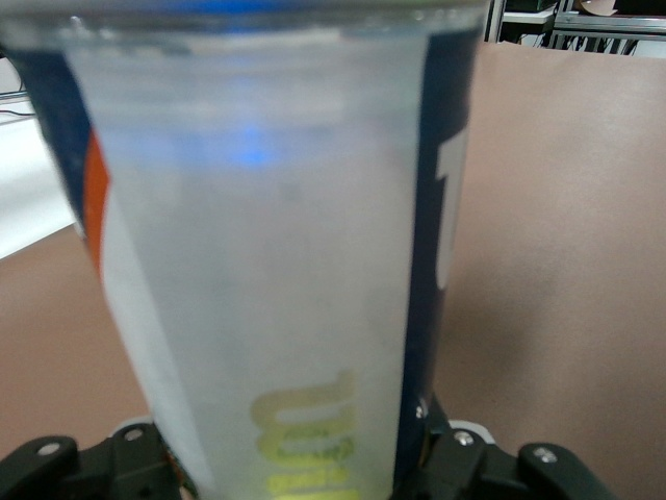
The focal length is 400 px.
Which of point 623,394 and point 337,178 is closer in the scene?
point 337,178

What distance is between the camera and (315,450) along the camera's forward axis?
0.09 metres

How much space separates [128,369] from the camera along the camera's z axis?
26.5cm

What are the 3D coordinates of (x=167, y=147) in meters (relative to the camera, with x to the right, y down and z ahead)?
(-0.024, -0.015, 0.058)

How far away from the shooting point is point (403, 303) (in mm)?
77

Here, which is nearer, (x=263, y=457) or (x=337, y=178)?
(x=337, y=178)

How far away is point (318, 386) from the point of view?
8.0cm

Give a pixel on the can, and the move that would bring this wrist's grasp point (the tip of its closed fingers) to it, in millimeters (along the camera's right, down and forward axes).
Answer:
[261, 271], offset (-2, -59, -97)

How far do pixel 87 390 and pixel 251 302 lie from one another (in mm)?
245

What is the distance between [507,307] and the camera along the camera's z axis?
0.30 metres

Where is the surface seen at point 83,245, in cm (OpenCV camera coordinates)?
(-24.2, -0.9, 38.3)

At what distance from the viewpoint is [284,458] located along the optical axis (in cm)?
8.7

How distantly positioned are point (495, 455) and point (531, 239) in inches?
11.68

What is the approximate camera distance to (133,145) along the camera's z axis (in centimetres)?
5.8

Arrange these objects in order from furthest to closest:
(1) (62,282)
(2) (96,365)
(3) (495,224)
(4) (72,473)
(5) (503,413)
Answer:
(3) (495,224)
(1) (62,282)
(2) (96,365)
(5) (503,413)
(4) (72,473)

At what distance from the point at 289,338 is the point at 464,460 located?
62mm

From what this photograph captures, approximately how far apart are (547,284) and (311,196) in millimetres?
306

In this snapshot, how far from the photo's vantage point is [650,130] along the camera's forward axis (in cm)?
55.4
